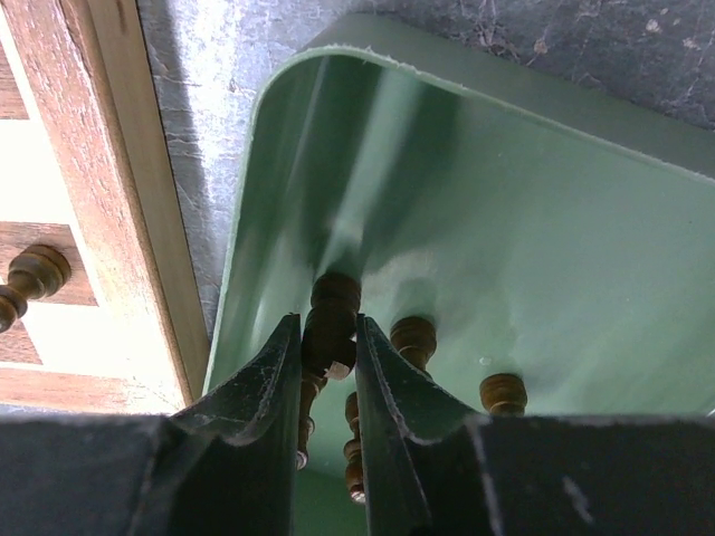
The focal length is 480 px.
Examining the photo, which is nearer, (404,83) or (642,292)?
(404,83)

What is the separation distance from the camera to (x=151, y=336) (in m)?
0.155

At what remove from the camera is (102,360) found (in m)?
0.164

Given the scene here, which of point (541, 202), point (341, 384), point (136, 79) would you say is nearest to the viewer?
point (136, 79)

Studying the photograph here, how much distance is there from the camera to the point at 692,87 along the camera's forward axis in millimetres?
126

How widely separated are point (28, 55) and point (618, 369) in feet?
0.670

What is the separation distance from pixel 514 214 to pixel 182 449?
0.430 feet

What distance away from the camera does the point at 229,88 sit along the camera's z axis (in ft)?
0.439

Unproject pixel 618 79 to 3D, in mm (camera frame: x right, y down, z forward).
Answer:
(67, -48, 126)

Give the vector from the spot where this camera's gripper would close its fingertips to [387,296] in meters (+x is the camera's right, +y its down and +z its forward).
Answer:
(0.019, -0.008, 0.020)

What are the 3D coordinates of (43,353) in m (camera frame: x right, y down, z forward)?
(-0.112, 0.030, 0.164)

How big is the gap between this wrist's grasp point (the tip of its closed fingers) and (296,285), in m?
0.026

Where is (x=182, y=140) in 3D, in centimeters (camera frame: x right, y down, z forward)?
(-5.3, -3.9, 14.3)

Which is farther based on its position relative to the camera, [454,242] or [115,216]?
[454,242]

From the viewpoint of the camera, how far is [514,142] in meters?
0.136

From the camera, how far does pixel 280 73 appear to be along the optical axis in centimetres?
7.4

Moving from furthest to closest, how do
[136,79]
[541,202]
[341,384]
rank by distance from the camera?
[341,384]
[541,202]
[136,79]

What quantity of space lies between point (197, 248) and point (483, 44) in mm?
109

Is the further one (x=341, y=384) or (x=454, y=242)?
(x=341, y=384)

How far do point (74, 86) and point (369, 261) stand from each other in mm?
96

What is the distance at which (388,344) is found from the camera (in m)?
0.115

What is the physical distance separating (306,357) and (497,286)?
0.069 meters

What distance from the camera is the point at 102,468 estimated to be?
31 millimetres

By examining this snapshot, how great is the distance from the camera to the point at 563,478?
3.2 cm

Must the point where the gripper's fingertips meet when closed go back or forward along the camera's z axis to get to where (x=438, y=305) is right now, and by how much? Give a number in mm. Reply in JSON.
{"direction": "forward", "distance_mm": 20}

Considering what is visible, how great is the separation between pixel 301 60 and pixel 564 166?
9.4cm

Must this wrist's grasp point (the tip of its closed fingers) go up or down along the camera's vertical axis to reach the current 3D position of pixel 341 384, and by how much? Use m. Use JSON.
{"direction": "down", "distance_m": 0.029}
